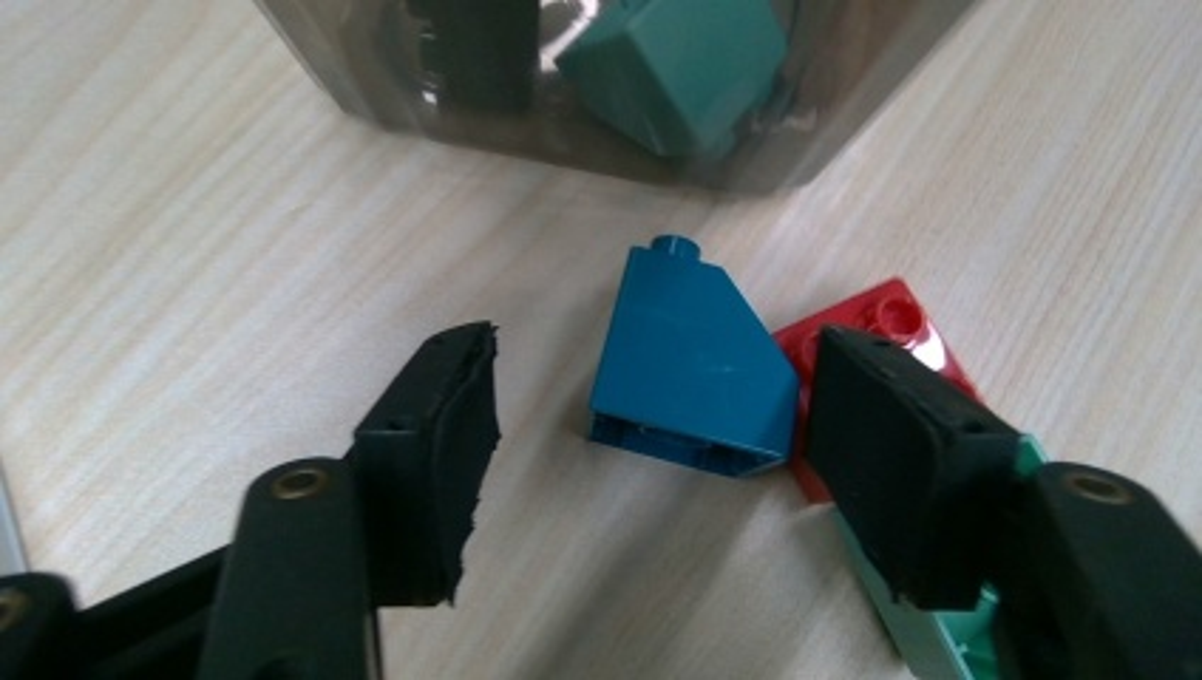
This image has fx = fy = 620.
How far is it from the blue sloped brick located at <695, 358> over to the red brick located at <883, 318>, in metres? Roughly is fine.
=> 0.03 m.
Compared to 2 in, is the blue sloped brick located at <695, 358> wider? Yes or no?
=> No.
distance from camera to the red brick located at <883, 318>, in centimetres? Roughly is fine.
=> 10 cm.
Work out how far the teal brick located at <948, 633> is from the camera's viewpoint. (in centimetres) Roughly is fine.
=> 9 cm.
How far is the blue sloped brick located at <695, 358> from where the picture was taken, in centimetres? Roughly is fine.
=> 10 cm.
